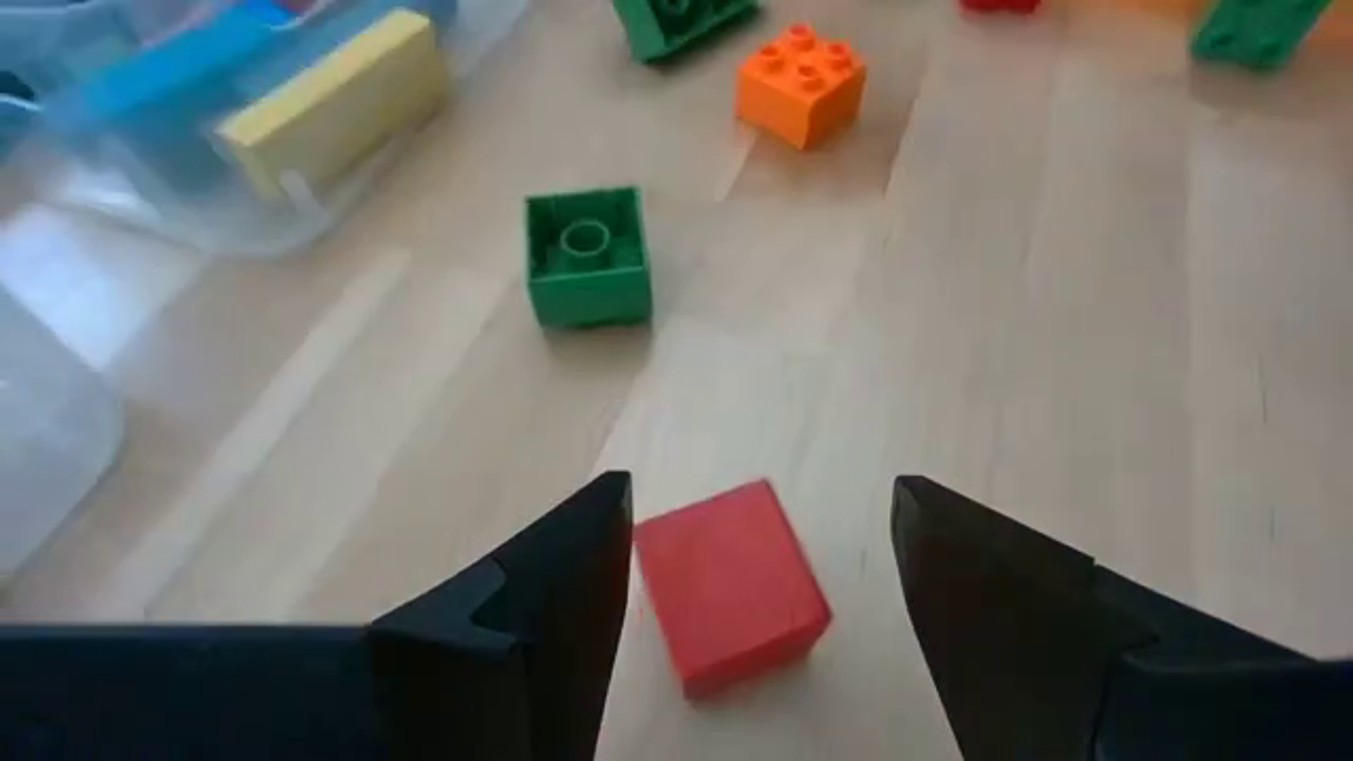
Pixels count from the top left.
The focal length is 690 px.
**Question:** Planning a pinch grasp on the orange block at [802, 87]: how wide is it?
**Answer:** roughly 4.3 centimetres

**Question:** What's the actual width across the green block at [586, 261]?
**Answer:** roughly 3.1 centimetres

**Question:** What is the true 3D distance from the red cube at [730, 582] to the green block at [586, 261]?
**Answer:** roughly 9.4 centimetres

